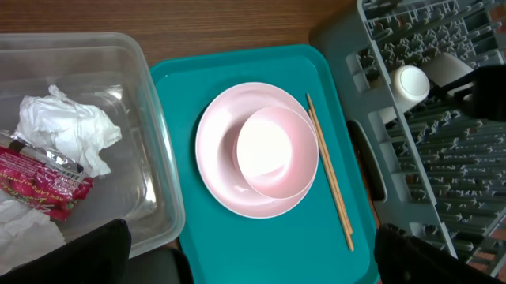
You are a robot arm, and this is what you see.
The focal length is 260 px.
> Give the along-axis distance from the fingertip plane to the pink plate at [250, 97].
approximately 28.3 cm
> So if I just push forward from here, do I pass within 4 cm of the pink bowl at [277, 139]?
nope
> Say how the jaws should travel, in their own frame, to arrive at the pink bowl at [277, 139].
right: 3.4 cm / down: 8.9 cm / forward: 27.0 cm
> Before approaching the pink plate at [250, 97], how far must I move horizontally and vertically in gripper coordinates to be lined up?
left: 0.5 cm / down: 3.0 cm
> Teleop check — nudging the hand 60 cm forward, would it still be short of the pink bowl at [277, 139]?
nope
